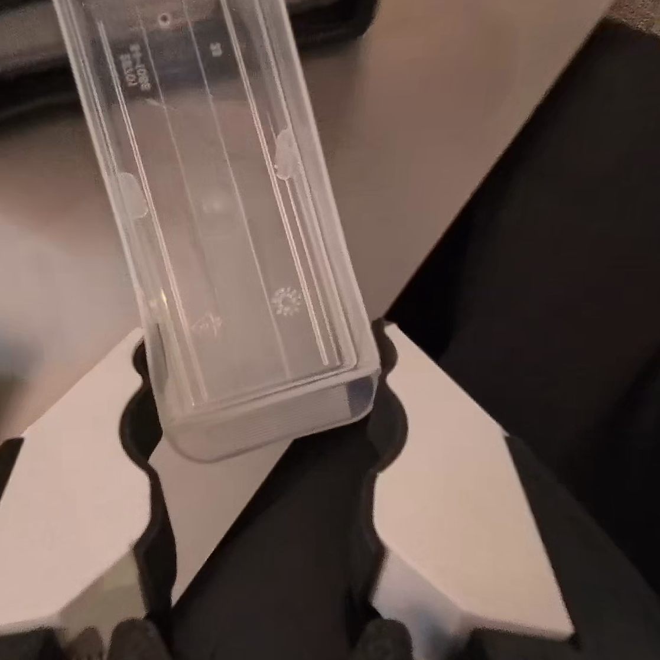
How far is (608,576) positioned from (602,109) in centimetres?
30.6

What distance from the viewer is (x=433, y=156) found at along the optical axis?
0.273 metres

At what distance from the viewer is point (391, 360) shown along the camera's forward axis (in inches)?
4.66

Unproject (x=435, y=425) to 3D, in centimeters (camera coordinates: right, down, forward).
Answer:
(1.9, 1.9, 9.5)

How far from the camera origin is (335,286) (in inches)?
5.45

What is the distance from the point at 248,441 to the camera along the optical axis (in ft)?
0.391

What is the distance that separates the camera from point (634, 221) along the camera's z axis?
0.967 ft

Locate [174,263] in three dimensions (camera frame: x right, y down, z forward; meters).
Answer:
(-0.050, -0.021, 0.147)

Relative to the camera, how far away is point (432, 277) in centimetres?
27.2

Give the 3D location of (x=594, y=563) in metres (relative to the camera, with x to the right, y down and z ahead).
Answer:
(0.036, 0.033, 0.071)

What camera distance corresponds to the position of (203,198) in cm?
14.7

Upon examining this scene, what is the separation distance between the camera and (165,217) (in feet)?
0.479

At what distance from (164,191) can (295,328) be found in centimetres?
5.9

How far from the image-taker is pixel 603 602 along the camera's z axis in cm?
6.5
